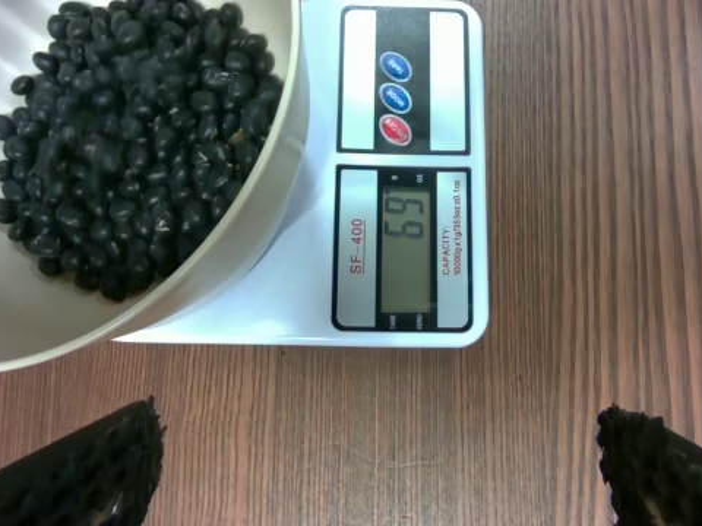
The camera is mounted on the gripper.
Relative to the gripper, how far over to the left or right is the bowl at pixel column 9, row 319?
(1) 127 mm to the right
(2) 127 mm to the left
(2)
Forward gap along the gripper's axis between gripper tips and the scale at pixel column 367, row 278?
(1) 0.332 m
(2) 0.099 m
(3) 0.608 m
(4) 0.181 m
(2)
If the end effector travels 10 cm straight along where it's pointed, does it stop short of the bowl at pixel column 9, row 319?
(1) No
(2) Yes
(1)
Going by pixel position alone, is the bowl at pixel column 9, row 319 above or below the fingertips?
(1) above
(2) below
(1)
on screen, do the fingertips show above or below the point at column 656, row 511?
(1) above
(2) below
(1)
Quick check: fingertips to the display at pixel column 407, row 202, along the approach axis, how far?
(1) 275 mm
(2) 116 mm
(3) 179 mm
(2)
